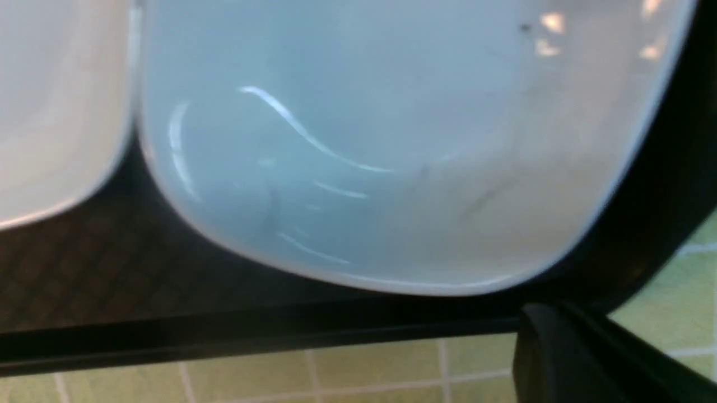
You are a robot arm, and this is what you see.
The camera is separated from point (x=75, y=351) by 0.185 metres.
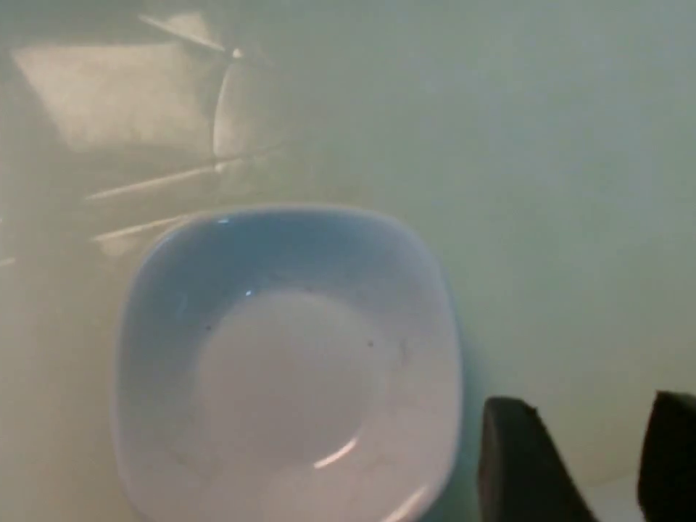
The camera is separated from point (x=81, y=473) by 0.253 metres.
